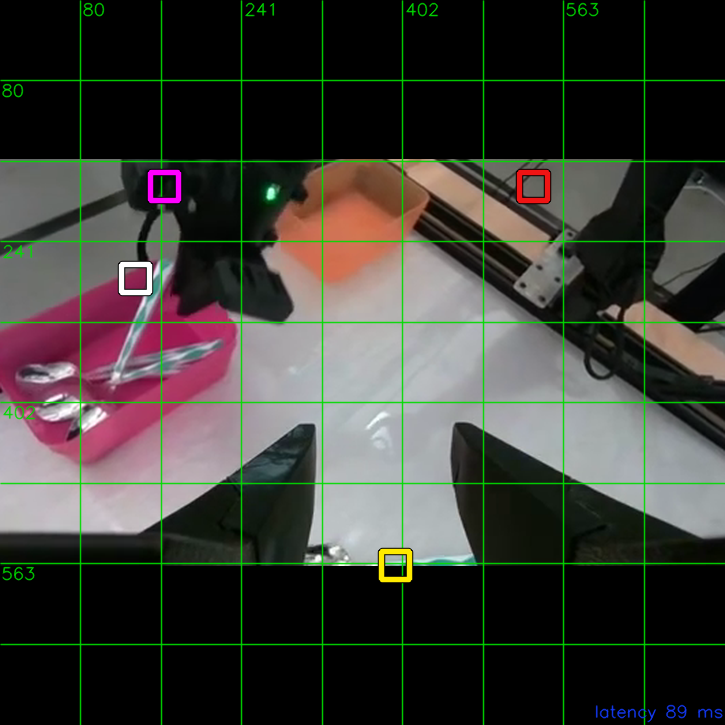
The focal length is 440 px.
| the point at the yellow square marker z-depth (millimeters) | 390 |
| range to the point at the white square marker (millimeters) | 425 |
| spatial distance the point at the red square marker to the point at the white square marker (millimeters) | 2526 |
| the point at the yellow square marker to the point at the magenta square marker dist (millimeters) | 349 |
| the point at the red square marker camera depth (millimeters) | 2487 |
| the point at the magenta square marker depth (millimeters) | 264 |
